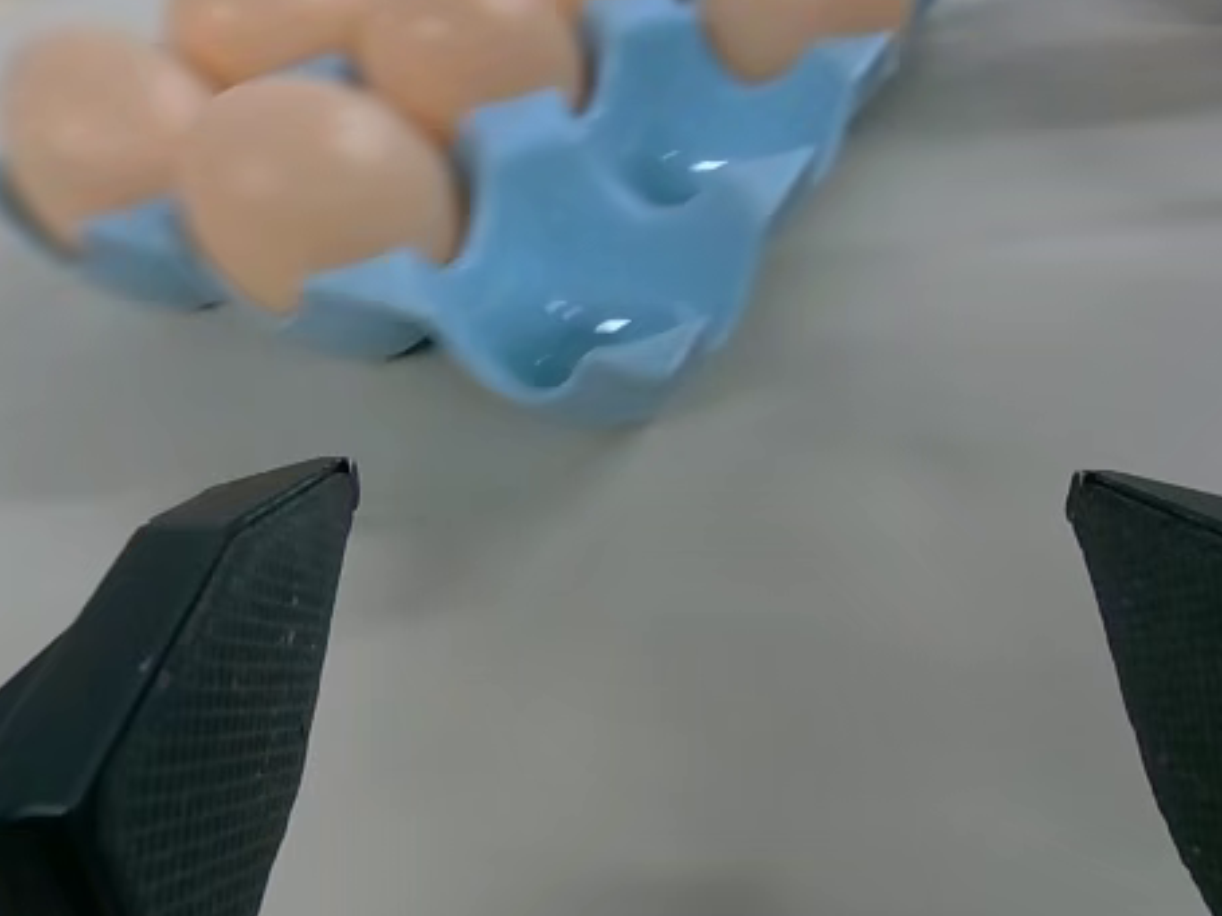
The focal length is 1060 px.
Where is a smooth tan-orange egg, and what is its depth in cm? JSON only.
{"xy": [95, 106], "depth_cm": 16.7}
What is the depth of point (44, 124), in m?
0.167
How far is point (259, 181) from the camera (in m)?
0.149
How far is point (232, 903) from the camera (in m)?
0.072
